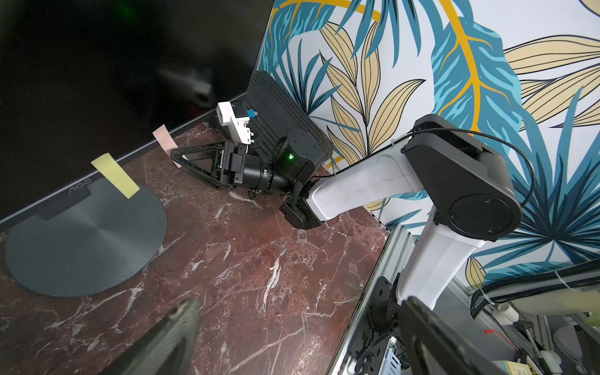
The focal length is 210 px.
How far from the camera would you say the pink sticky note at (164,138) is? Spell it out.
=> Thirty-one centimetres.
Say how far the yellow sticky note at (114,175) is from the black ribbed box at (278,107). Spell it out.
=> Forty-seven centimetres.
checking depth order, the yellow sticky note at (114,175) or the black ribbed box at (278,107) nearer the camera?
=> The yellow sticky note.
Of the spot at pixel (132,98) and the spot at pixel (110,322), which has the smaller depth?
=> The spot at pixel (132,98).
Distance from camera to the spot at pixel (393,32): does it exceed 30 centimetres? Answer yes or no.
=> Yes.
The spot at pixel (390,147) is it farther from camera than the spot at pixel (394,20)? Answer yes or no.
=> No.
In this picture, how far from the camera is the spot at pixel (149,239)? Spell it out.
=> Thirty-eight centimetres.
